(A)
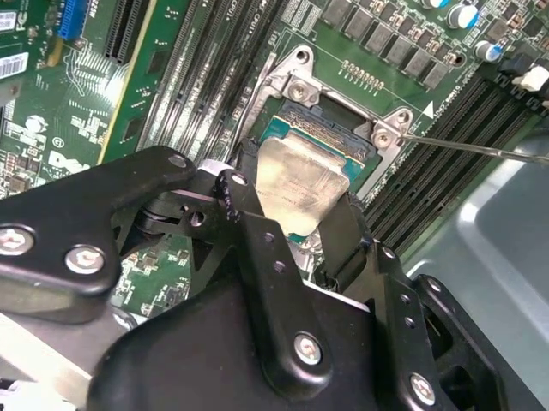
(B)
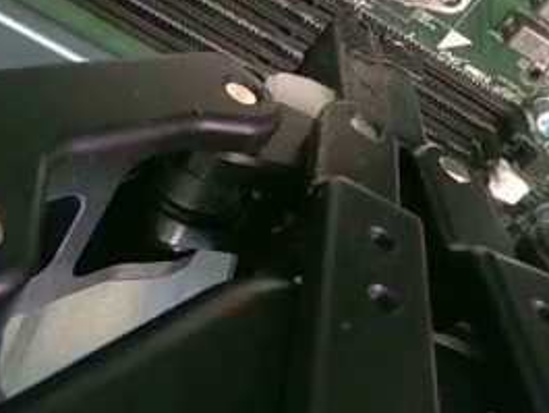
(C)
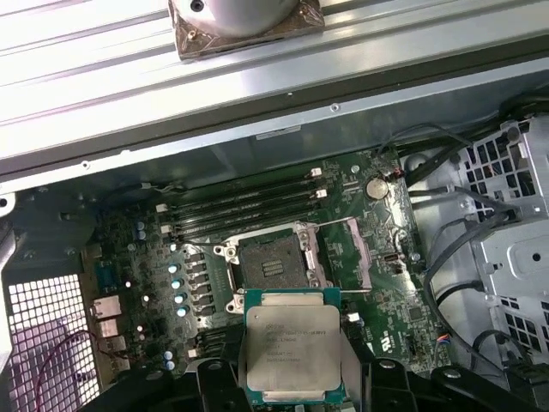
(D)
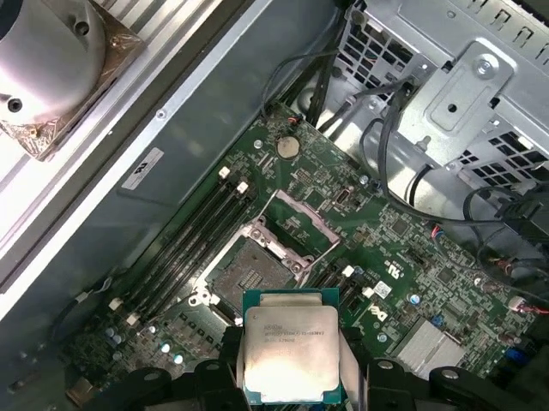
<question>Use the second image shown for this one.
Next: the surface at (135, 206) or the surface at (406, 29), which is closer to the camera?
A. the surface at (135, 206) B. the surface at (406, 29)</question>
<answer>A</answer>
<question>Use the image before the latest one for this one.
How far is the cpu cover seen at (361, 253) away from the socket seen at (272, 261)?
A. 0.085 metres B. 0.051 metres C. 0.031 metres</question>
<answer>A</answer>
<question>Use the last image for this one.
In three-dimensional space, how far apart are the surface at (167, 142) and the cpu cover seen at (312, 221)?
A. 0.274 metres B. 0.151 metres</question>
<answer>B</answer>
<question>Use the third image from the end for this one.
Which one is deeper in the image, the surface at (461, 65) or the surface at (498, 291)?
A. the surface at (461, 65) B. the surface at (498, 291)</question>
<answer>A</answer>
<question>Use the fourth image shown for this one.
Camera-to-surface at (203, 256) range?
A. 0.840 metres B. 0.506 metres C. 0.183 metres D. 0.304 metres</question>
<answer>D</answer>
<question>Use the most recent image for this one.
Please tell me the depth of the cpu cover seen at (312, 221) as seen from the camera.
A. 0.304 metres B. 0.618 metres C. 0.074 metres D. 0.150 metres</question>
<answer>A</answer>
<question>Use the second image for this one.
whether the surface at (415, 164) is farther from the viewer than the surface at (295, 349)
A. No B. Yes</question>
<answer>B</answer>
